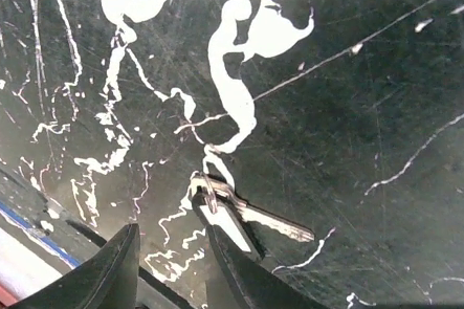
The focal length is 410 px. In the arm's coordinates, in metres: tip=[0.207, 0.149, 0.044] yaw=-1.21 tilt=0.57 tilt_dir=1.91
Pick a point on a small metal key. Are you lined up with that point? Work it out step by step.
Small metal key: pixel (213, 188)
Where the gripper would land: (211, 181)
Gap right in the image ≈ 0.002 m
Gap up in the image ≈ -0.004 m
Image right, in the arm's axes = (cos(yaw), sin(yaw)) = (cos(-1.21), sin(-1.21)) = (0.353, -0.936)
Image up, in the arm's axes = (-sin(yaw), cos(yaw)) = (0.936, 0.353)
Move = gap right * image right + gap up * image up = 0.002 * (0.353, -0.936) + (-0.004) * (0.936, 0.353) = (-0.003, -0.003) m
Target = tip + move = (0.207, 0.149) + (-0.003, -0.003) = (0.204, 0.146) m
Length of the move = sqrt((-0.003)^2 + (-0.003)^2) = 0.004 m
Lined up (within 0.02 m)? 0.004 < 0.02, so yes
